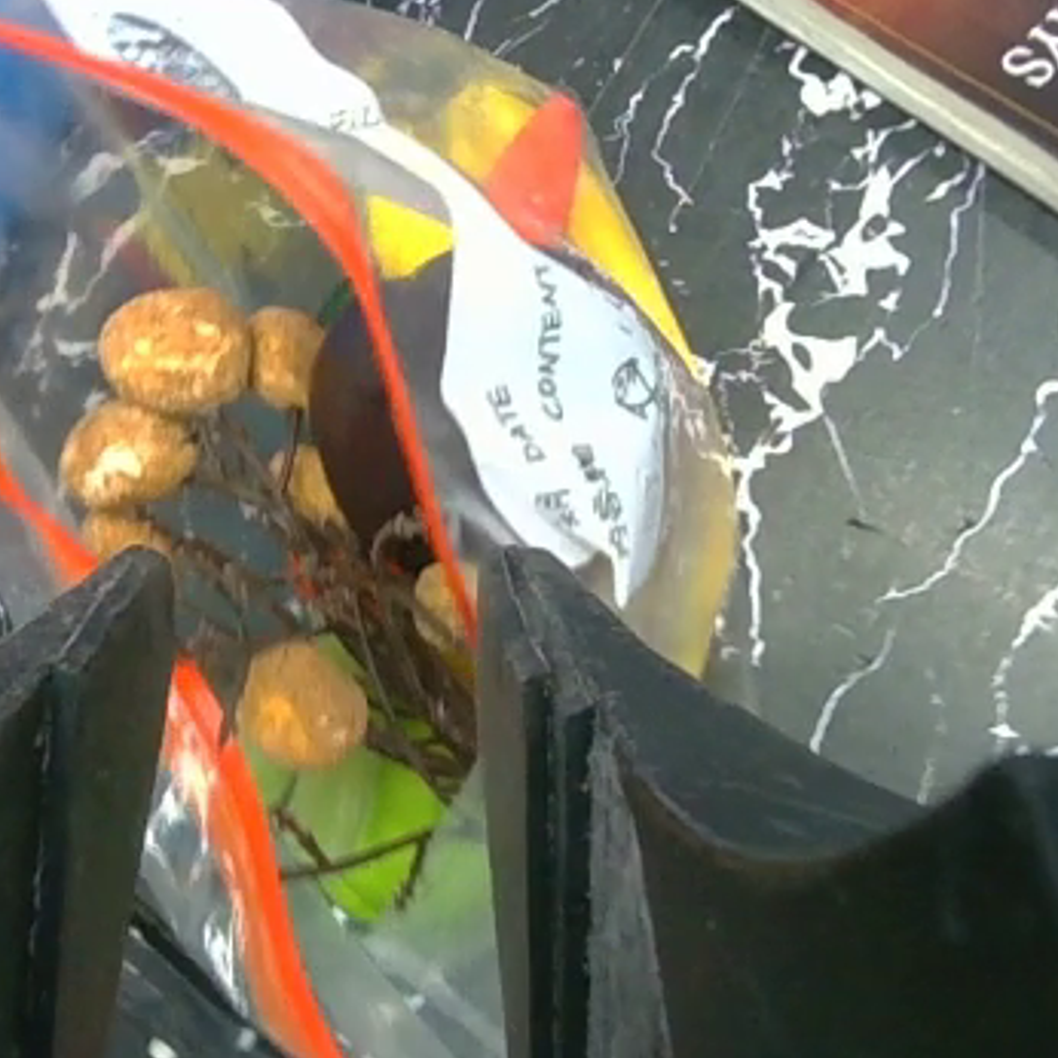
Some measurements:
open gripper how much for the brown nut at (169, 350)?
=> The breadth of the brown nut at (169, 350) is about 22 mm.
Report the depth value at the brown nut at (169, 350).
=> Measured from the camera, the brown nut at (169, 350) is 195 mm away.
